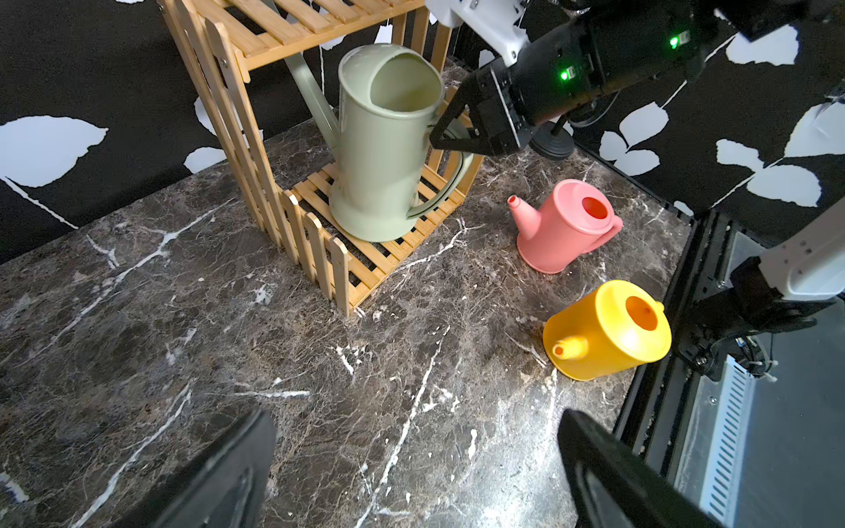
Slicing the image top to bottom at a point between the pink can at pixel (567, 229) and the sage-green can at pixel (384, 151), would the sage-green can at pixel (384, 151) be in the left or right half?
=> left
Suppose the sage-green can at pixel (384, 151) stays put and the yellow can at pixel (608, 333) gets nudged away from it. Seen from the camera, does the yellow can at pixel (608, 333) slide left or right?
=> right
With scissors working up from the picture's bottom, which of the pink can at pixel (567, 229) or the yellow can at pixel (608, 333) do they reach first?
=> the yellow can
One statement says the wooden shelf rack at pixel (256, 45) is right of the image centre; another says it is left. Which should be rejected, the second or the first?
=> the first
